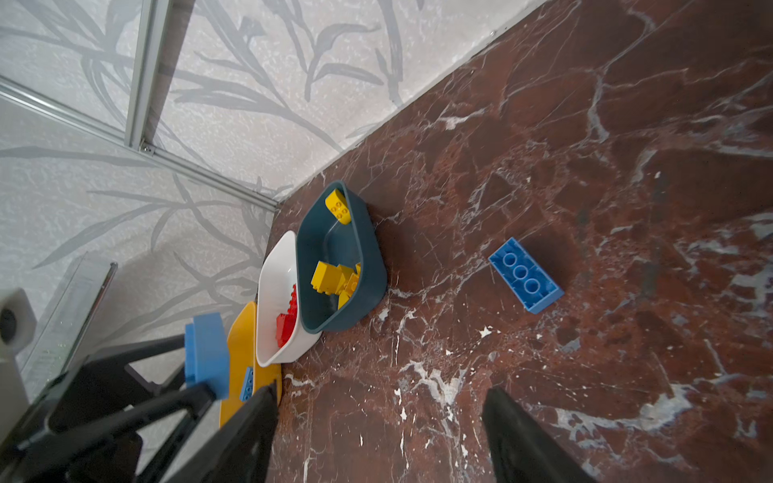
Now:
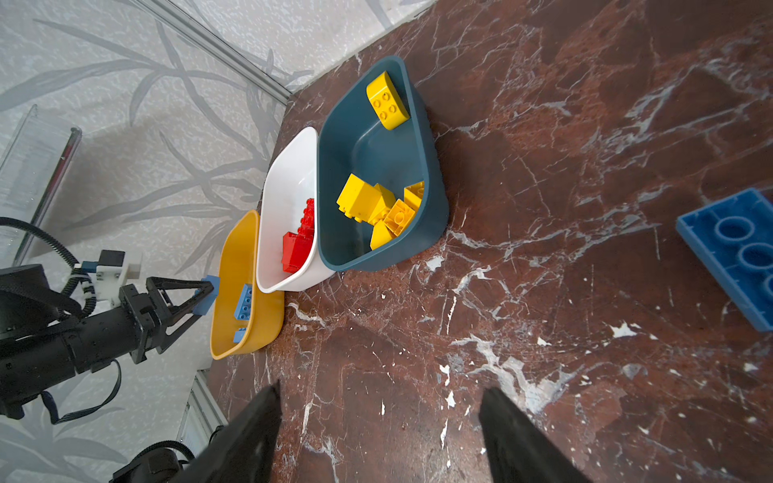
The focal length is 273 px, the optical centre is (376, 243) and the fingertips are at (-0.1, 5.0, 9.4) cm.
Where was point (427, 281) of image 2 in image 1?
[380, 329]
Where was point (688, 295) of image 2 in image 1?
[509, 301]
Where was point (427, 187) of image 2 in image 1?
[362, 262]
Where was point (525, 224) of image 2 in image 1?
[430, 276]
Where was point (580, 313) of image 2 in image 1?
[464, 327]
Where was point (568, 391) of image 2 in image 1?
[465, 382]
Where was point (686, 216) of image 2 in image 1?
[491, 256]
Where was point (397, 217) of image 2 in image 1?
[353, 285]
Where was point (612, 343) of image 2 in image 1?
[481, 341]
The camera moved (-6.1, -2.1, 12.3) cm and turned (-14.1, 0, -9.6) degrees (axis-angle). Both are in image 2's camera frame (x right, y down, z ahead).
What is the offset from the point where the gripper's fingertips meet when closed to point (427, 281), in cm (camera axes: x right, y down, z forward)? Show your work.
In image 1: (380, 329)
Lens distortion: small
With the camera's turn undone = (380, 329) rotated by (14.1, 0, 9.6) degrees = (372, 259)
Parallax in x = 372 - 427 = -55 px
Pixels from centre = 372 - 376 = -4 px
Depth = (focal length * move right - pixels from centre * move ahead) / parallax = (273 * (-6.1) - (-4) * 12.3) / (-55) = (-1665.3 - (-49.2)) / (-55) = -1616.1 / (-55) = 29.4 cm
Right of the camera: about 5.6 cm
Down from the camera: about 3.9 cm
From the fingertips = (right, down, depth) - fingertips = (5.6, 3.9, 29.4) - (-0.1, 5.0, 9.4) = (5.7, -1.1, 20.0) cm
Between the fingers? no
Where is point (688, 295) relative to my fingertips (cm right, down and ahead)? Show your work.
In image 1: (509, 301)
Lens distortion: small
With the camera's turn undone = (509, 301) rotated by (14.1, 0, 9.6) degrees = (499, 254)
Parallax in x = 499 - 688 = -189 px
Pixels from centre = 499 - 376 = 123 px
Depth = (focal length * move right - pixels from centre * move ahead) / parallax = (273 * (-6.1) - 123 * 12.3) / (-189) = (-1665.3 - 1512.9) / (-189) = -3178.2 / (-189) = 16.8 cm
Right of the camera: about 19.3 cm
Down from the camera: about 3.0 cm
From the fingertips = (right, down, depth) - fingertips = (19.3, 3.0, 16.8) - (-0.1, 5.0, 9.4) = (19.4, -2.0, 7.4) cm
Between the fingers? no
